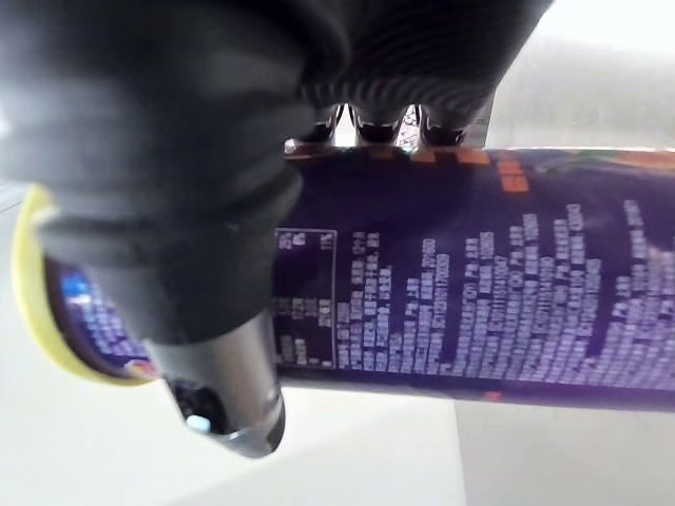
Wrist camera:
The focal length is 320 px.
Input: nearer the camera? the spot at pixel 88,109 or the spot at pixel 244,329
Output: the spot at pixel 88,109
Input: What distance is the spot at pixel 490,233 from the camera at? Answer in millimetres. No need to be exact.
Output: approximately 73mm
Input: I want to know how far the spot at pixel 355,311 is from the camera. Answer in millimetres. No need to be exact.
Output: approximately 77mm
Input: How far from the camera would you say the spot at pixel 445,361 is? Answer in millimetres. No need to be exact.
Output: approximately 80mm
